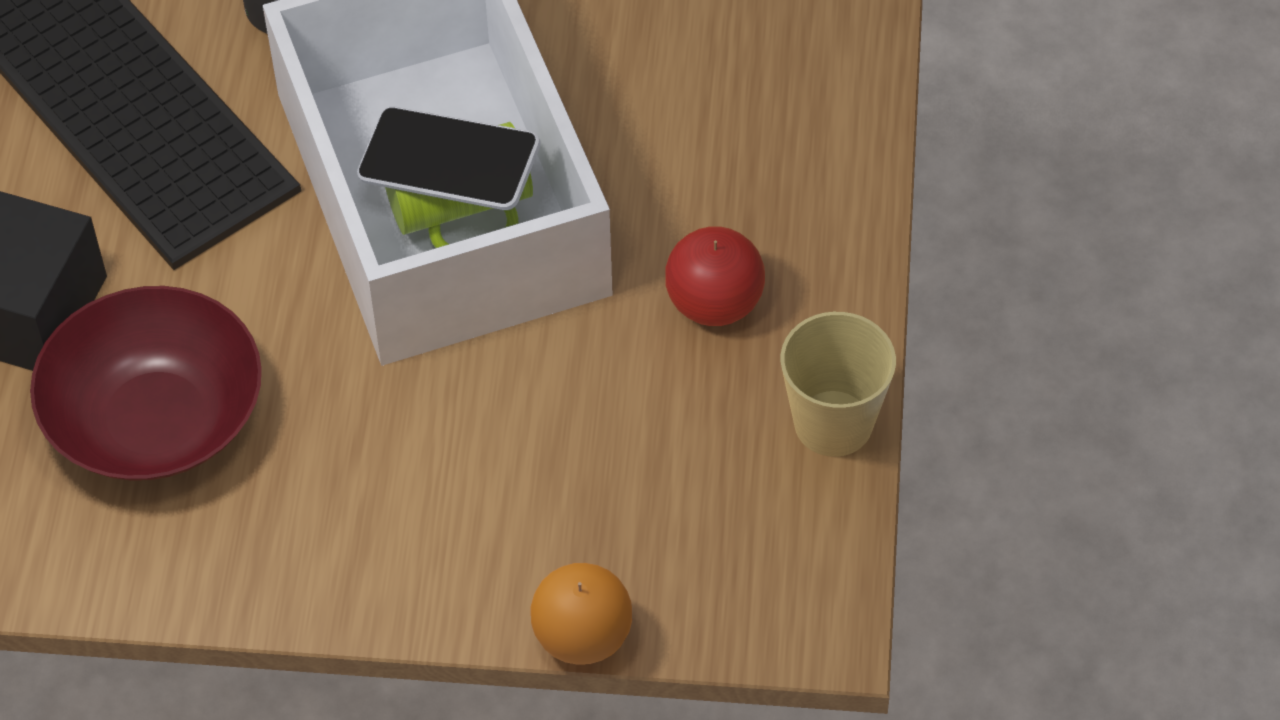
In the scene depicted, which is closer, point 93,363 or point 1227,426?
point 93,363

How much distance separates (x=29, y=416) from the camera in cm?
251.6

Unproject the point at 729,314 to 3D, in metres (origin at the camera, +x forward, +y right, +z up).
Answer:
(2.516, 0.072, 0.037)

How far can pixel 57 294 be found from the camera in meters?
2.497

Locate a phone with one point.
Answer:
[449, 157]

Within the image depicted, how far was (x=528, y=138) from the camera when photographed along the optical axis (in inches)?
98.69

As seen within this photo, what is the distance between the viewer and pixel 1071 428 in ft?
11.416

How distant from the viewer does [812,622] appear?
2402mm

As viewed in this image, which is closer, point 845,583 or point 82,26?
point 845,583

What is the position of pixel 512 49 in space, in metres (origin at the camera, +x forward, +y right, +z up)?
(2.617, -0.107, 0.261)

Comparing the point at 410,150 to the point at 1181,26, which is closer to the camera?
the point at 410,150

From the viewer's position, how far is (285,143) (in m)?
2.667

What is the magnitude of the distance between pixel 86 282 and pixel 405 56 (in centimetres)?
35.2

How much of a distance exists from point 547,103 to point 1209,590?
3.841ft

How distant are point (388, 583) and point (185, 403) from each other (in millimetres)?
238

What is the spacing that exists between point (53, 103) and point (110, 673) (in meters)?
0.857

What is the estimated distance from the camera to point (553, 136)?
255.3 centimetres

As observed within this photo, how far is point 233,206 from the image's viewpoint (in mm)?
2609

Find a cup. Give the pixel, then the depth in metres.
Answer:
[836,380], 2.505 metres
